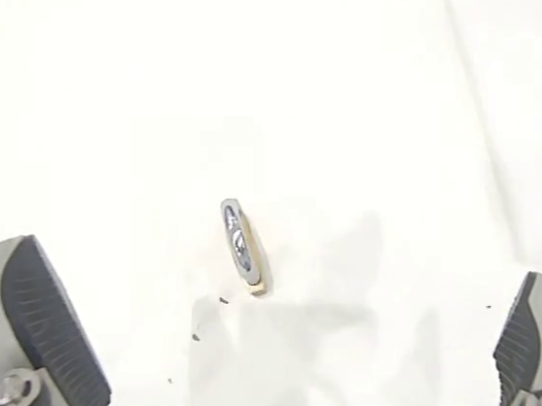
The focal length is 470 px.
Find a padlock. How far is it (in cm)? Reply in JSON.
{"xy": [241, 244], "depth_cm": 22.5}
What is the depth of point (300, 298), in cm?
25.0
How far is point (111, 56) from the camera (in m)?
0.267
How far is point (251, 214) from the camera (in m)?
0.255
